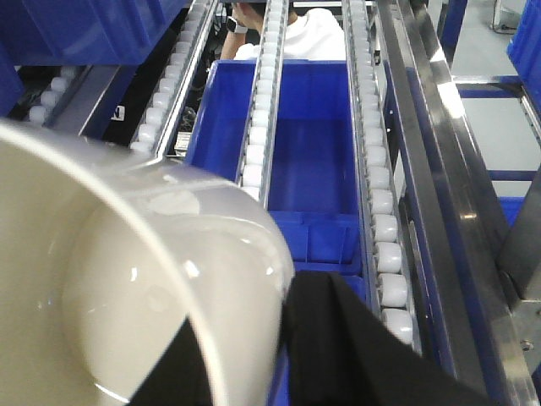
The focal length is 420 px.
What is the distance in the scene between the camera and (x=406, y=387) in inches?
2.69

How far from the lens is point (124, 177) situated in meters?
0.09

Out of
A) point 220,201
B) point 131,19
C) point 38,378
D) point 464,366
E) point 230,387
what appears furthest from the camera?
point 131,19

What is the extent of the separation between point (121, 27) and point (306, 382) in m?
0.57

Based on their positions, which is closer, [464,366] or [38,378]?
[38,378]

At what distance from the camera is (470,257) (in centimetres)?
37.9

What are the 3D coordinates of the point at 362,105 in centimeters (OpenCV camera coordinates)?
(12.5, -11.6, 57.4)

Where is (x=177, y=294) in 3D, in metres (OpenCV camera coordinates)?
(-0.034, 0.038, 0.154)

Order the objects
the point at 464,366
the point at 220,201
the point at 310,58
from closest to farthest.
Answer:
the point at 220,201 → the point at 464,366 → the point at 310,58

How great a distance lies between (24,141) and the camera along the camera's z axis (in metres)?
0.08

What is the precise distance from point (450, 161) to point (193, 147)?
1.757 ft

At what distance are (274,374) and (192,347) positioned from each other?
0.03m

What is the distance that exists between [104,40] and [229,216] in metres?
0.55

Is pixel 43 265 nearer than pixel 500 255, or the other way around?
pixel 43 265

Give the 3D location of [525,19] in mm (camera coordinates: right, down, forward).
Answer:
(538, -359, 892)

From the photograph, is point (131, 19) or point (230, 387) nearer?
point (230, 387)

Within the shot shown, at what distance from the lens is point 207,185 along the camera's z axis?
4.45 inches

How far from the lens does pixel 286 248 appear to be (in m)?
0.13

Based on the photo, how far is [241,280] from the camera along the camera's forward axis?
9.3cm

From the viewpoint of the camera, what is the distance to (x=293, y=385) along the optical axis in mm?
79

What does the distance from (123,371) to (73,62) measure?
1.810 ft

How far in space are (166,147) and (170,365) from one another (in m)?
0.51

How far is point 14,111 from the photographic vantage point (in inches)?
23.81
